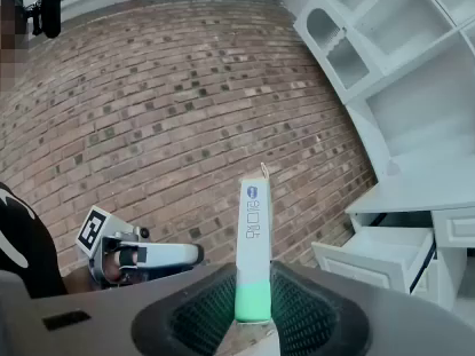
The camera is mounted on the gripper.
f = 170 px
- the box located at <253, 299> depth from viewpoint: 10 centimetres
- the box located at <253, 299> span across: 2 centimetres
